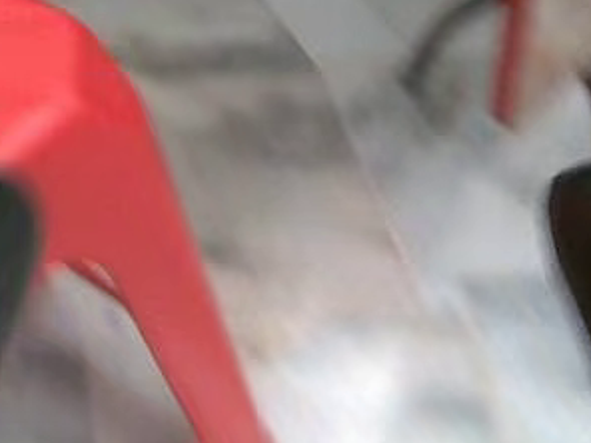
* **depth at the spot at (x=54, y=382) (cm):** 69.9
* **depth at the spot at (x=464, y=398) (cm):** 69.8
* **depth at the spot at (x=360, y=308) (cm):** 75.8
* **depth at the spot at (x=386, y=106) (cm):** 91.5
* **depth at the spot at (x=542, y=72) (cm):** 54.9
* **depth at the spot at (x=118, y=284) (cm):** 36.3
